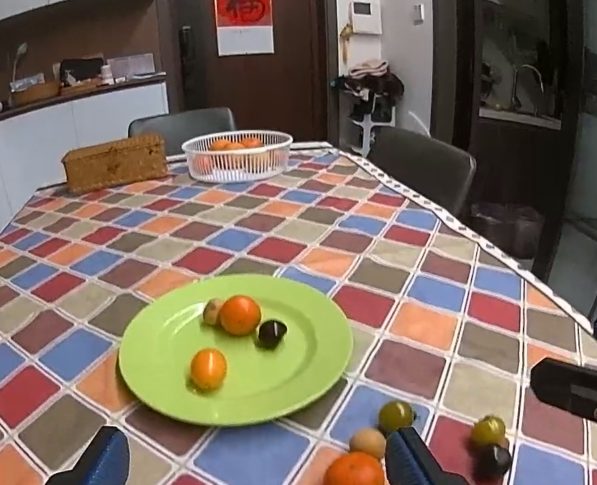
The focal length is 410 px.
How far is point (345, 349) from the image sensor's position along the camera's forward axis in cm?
35.4

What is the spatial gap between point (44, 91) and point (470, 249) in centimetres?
202.5

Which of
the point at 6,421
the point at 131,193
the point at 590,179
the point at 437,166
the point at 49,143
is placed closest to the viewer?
the point at 6,421

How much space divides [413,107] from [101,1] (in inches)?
66.54

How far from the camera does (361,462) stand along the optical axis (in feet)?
0.759

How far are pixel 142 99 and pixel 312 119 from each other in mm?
1124

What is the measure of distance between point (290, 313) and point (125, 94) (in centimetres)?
176.4

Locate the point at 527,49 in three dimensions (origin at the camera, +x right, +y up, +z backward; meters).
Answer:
(1.673, 1.490, -2.439)

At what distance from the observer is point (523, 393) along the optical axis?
1.072 feet

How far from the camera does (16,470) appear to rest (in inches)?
9.16

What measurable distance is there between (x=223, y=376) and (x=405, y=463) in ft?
0.829

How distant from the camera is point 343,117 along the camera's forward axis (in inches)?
94.02

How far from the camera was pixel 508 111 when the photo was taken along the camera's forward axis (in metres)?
2.192

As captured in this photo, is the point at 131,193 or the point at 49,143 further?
the point at 49,143

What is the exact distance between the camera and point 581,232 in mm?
1255

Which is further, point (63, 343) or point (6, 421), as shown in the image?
point (63, 343)

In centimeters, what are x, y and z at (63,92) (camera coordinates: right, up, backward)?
(-113.3, 81.7, -173.3)

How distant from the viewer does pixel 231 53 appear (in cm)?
225.5

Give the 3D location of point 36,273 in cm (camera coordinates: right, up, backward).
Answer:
(-40.3, -3.1, -54.2)

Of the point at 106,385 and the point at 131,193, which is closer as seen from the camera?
the point at 106,385

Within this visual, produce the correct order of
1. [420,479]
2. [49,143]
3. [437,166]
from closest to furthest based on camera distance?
[420,479], [437,166], [49,143]

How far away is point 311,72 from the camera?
244.2 cm

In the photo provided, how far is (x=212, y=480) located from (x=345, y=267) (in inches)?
13.34
